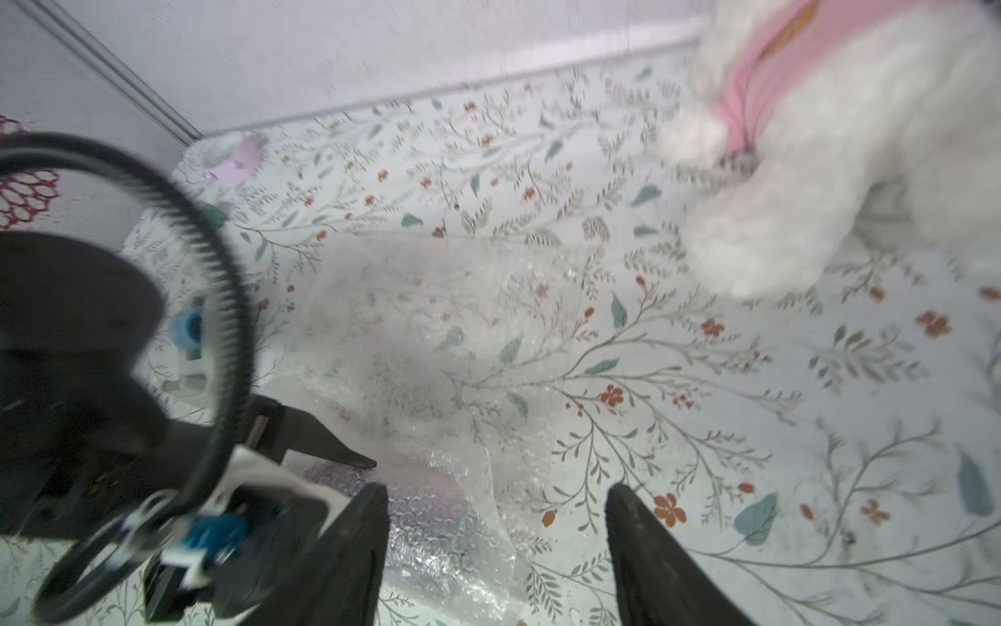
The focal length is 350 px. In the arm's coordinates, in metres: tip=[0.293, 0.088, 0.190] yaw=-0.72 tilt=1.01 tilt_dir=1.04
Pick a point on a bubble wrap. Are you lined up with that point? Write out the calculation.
Bubble wrap: at (432, 322)
Spot straight below the gripper: (572, 515)
Gap right in the image ≈ -0.120 m
Gap up in the image ≈ 0.155 m
Image right, in the arm's axes = (cos(yaw), sin(yaw)) = (cos(-0.72), sin(-0.72)) = (0.752, -0.659)
Image up, in the arm's axes = (-sin(yaw), cos(yaw)) = (0.659, 0.752)
Move = gap right * image right + gap up * image up = -0.120 * (0.752, -0.659) + 0.155 * (0.659, 0.752) = (0.012, 0.196) m
New position = tip + move = (0.293, 0.088) + (0.012, 0.196) = (0.305, 0.284) m
Length of the move = sqrt(0.012^2 + 0.196^2) = 0.196 m
Lined up (within 0.02 m)? 0.196 >= 0.02, so no
